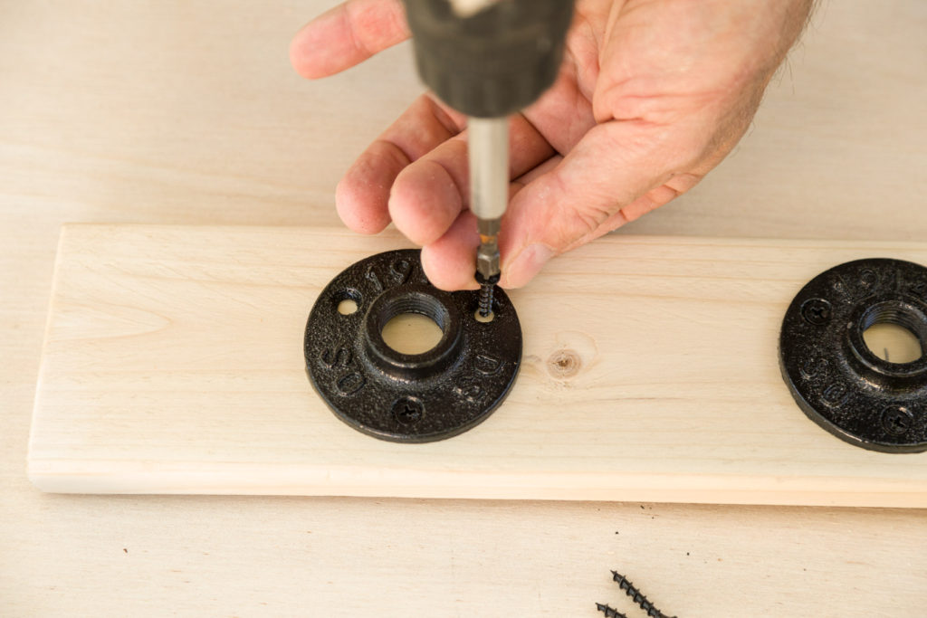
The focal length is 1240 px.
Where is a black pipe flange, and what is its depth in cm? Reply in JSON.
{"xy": [409, 377], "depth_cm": 42.0}
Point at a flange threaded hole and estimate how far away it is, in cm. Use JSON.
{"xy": [413, 323], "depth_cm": 44.5}
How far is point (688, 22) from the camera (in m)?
0.410
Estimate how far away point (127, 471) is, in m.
0.415
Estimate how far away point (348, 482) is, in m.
0.417
